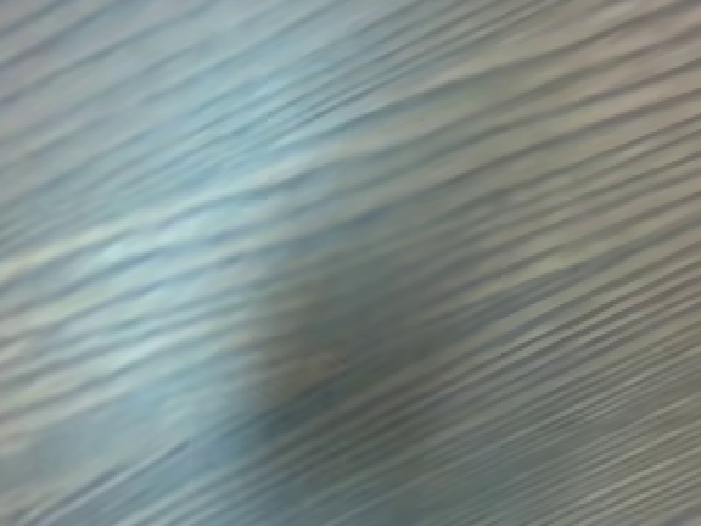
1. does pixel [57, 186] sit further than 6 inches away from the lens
yes
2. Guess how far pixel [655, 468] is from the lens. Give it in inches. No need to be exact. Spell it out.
ten inches
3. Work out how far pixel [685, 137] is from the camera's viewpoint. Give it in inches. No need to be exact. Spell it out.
ten inches
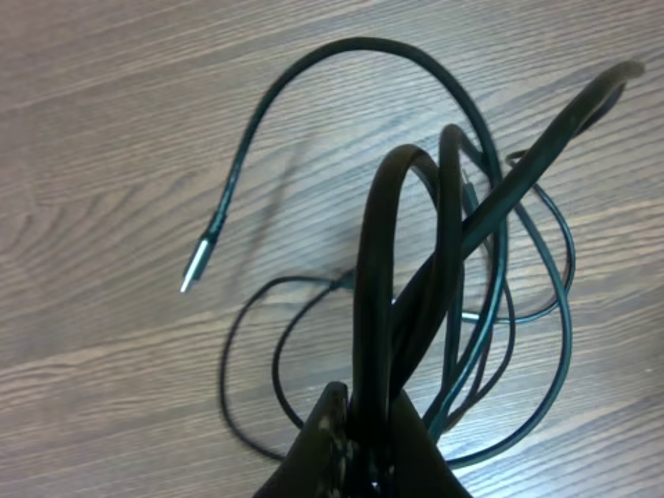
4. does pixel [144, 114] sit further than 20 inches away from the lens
no
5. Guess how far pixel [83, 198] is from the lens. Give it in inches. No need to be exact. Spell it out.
sixteen inches
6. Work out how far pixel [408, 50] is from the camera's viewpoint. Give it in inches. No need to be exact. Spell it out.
fifteen inches
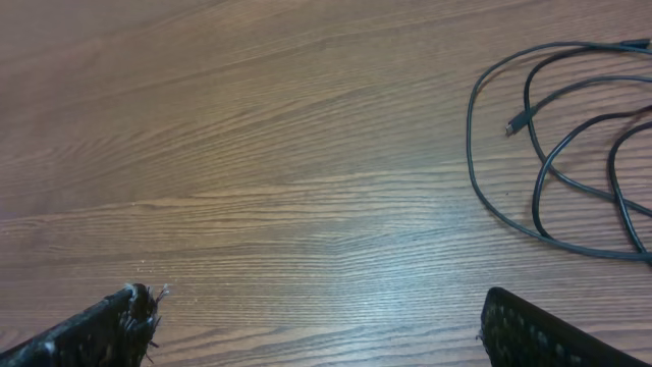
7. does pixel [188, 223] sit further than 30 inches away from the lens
no
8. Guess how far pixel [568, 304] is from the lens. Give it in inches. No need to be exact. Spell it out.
eleven inches
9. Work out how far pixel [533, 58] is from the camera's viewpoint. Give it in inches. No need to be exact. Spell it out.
fifteen inches
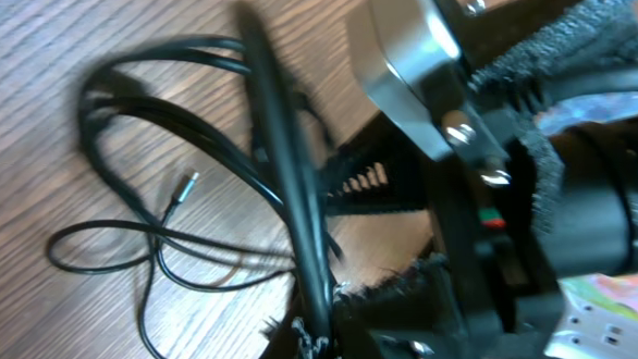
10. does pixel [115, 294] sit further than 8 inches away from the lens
yes
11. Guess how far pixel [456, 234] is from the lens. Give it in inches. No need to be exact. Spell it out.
five inches
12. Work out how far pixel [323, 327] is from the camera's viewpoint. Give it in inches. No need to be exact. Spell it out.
three inches
